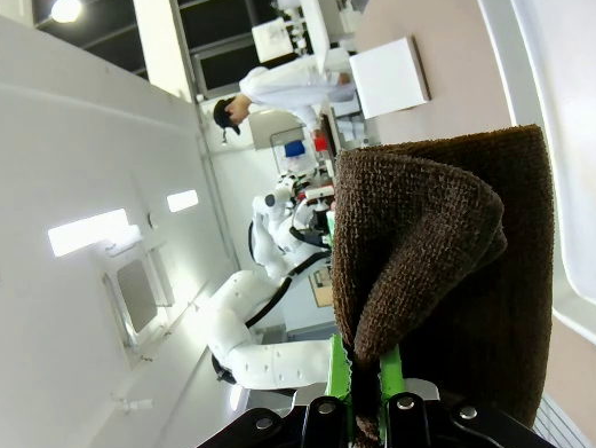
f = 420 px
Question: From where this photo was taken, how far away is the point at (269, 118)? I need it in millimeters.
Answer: The depth is 5854 mm.

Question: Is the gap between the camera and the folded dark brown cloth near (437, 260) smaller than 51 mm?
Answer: no

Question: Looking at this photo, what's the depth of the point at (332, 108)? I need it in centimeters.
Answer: I'd estimate 225.4 cm.

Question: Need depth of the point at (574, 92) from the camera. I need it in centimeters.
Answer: About 25.3 cm.

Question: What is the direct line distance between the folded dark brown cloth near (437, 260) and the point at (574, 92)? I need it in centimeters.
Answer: That's roughly 24.3 cm.

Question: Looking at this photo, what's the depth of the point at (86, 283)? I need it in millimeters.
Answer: It's about 2323 mm away.

